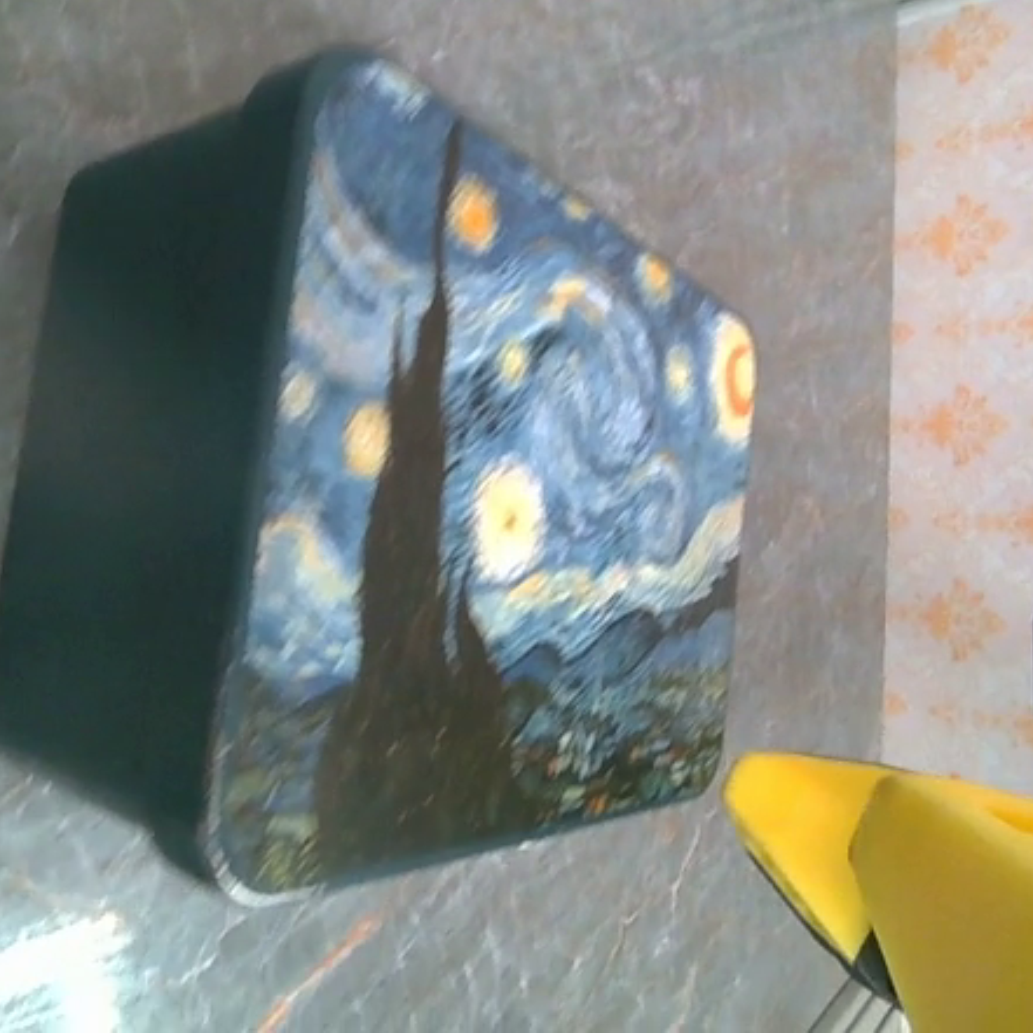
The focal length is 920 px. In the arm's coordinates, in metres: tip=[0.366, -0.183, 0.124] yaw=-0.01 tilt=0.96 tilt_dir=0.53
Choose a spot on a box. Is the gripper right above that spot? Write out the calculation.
Box: at (446, 495)
Where the gripper would land: (154, 739)
Offset right in the image ≈ 0.054 m
Offset up in the image ≈ 0.030 m
Image right, in the arm's axes = (cos(yaw), sin(yaw)) = (cos(-0.01), sin(-0.01)) = (1.000, -0.010)
Image up, in the arm's axes = (-sin(yaw), cos(yaw)) = (0.010, 1.000)
Move = offset right * image right + offset up * image up = 0.054 * (1.000, -0.010) + 0.030 * (0.010, 1.000) = (0.054, 0.029) m
New position = tip + move = (0.366, -0.183) + (0.054, 0.029) = (0.420, -0.154) m
Length of the move = sqrt(0.054^2 + 0.029^2) = 0.061 m
Lined up (within 0.02 m)? 0.061 >= 0.02, so no
